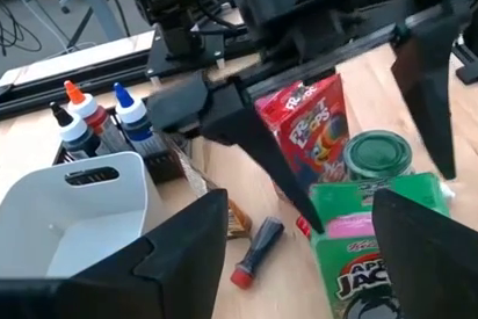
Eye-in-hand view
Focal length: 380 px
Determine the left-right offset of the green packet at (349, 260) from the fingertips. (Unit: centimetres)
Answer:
Best guess: 3.6 centimeters right.
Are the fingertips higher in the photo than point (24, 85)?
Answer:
No.
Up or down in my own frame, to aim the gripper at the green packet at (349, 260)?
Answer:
To aim directly at the green packet at (349, 260), the end effector must shift, in its own frame, down.
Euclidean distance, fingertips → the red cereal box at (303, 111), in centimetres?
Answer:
Something like 18.6 centimeters.
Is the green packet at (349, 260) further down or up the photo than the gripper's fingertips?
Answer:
The green packet at (349, 260) is further down in the photo.
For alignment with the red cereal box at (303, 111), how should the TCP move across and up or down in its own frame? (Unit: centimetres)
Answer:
It's 1.6 centimeters right and 2.0 centimeters down in the gripper's frame.
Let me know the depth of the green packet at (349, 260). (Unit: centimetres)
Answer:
About 21.4 centimeters.
